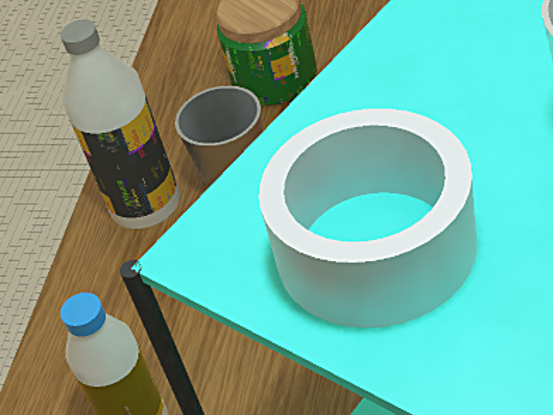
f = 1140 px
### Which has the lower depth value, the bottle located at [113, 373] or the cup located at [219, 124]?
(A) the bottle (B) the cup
(A) the bottle

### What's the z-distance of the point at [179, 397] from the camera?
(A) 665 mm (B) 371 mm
(A) 665 mm

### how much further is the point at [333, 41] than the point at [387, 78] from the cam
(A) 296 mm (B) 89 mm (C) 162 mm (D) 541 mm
(D) 541 mm

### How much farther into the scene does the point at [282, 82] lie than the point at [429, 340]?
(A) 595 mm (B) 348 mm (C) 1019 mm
(A) 595 mm

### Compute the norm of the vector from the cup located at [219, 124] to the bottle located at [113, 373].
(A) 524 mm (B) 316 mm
(B) 316 mm

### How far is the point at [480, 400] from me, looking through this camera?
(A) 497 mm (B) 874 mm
(A) 497 mm

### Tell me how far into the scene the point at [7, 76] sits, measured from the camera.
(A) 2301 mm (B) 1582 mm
(A) 2301 mm

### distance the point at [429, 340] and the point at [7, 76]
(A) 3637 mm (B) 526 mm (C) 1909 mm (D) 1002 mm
(C) 1909 mm

